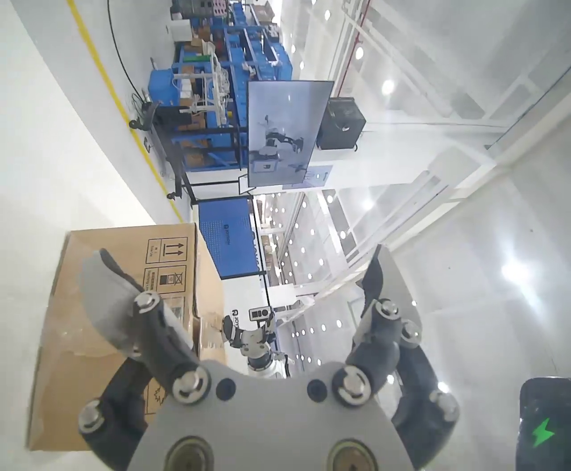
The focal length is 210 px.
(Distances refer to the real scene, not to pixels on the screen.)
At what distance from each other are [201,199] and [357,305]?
466.8cm

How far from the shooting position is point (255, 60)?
3.67m

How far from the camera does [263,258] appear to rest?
3706 millimetres

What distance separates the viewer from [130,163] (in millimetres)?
1777

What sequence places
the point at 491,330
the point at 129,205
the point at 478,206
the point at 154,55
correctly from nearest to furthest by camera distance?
the point at 129,205 < the point at 154,55 < the point at 491,330 < the point at 478,206

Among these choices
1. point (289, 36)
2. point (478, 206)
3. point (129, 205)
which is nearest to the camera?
point (129, 205)

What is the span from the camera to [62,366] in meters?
0.19

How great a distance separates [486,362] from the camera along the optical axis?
3249 mm

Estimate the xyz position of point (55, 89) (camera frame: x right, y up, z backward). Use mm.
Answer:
(-278, 191, -243)

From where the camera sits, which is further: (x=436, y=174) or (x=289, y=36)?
(x=289, y=36)

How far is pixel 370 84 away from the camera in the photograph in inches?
171.44

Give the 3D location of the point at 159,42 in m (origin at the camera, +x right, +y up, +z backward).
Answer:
(-1.590, 2.773, -2.800)

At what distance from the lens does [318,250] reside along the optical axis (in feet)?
20.45

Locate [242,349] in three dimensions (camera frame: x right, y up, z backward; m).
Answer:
(-0.073, -0.270, -0.517)

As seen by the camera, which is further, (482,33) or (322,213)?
(322,213)

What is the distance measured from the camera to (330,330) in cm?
634.8

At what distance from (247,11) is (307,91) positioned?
4561 mm

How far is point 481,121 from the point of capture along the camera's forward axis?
348.2 cm

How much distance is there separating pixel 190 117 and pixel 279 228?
411.3 centimetres

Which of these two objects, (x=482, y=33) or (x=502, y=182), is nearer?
(x=482, y=33)

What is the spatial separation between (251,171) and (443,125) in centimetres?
366.5

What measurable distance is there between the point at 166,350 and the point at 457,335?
5.35 m

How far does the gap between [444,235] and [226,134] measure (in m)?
4.61
